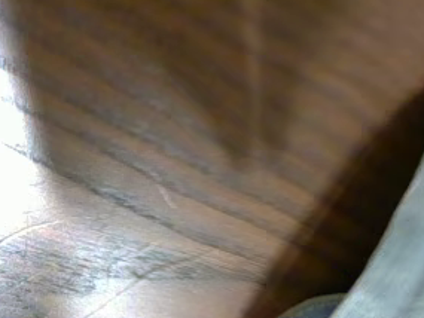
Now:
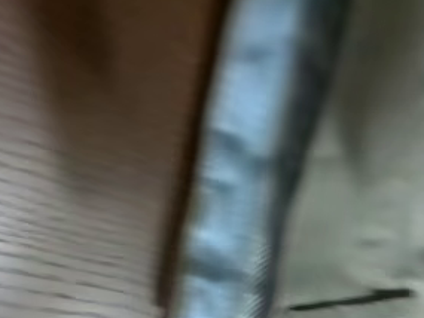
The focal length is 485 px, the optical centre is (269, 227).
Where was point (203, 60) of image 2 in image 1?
out of view
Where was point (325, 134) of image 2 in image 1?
out of view
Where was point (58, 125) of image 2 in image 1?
out of view
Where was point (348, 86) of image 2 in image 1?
out of view
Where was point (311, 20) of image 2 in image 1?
out of view
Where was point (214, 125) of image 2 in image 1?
out of view
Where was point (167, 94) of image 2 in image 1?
out of view
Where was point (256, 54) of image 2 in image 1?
out of view
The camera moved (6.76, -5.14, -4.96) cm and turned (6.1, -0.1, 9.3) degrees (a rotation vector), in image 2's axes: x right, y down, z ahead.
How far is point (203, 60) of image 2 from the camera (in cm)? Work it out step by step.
Match in image 1: out of view, so can't triangulate
Estimated depth ≈ 14.8 cm
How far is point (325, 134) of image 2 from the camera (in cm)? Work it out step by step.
Match in image 1: out of view, so can't triangulate
Estimated depth ≈ 17.3 cm
